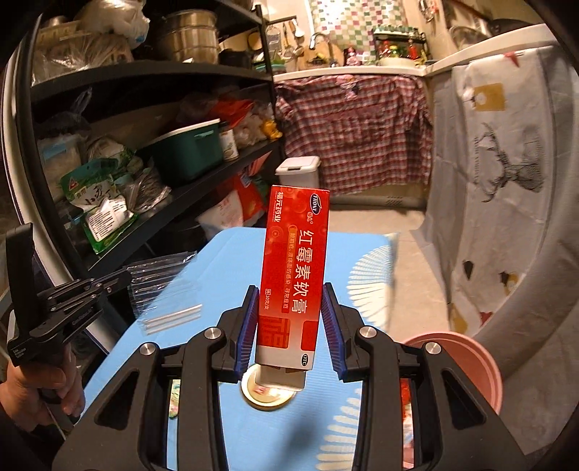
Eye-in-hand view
Q1. Would you say pixel (293, 55) is behind pixel (140, 356), depth-wise, from the camera's view? (Y/N)
A1. Y.

Q2. Tell me the distance from the camera to pixel (232, 65). [centimetres]
A2. About 76.2 centimeters.

Q3. Does pixel (346, 262) appear deeper in the image than pixel (168, 160)? (Y/N)
A3. N.

Q4. Tell me the distance from the camera to pixel (391, 113). [centimetres]
A4. About 90.4 centimeters.

Q5. For this image, determine the depth of pixel (461, 151). [centimetres]
A5. About 47.4 centimeters.

